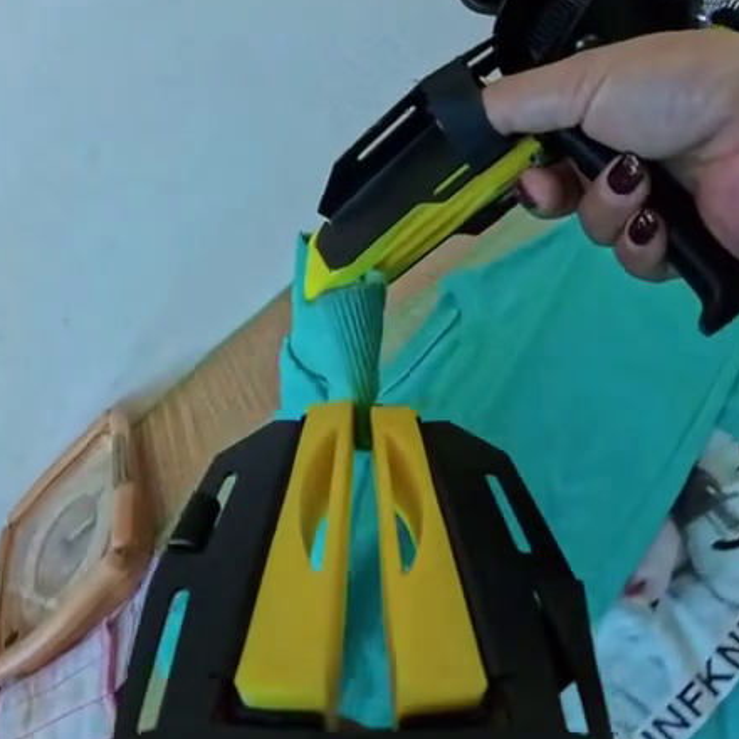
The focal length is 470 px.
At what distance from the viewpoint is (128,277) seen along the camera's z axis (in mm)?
1011

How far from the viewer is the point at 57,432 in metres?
1.06

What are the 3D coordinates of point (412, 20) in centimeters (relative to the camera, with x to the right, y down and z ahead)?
(10.8, -88.1, 101.9)

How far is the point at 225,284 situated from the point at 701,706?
1.19 metres

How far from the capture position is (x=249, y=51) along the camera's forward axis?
901 millimetres

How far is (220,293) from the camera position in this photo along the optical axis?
1148 mm

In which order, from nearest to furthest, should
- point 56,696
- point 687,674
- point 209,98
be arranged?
point 687,674 → point 56,696 → point 209,98

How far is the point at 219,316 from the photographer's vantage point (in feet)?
3.85

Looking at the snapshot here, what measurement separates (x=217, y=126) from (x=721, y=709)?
1238 mm

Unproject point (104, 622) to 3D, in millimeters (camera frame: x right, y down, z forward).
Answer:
(-462, 425, 661)

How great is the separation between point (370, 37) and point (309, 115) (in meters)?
0.25

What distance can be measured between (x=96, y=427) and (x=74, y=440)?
8.1 cm

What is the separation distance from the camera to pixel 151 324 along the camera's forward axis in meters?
1.09

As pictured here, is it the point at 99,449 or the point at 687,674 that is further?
the point at 99,449

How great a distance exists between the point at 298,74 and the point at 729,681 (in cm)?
125.7

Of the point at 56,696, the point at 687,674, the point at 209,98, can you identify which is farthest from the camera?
the point at 209,98

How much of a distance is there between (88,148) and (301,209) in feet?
1.71

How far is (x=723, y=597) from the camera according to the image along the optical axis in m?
0.31

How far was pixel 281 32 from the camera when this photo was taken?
91.0 cm

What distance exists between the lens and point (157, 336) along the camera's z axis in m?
1.11

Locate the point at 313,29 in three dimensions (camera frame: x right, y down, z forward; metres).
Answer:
(-0.124, -0.784, 0.935)

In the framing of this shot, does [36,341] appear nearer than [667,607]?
No

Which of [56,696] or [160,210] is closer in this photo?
[56,696]
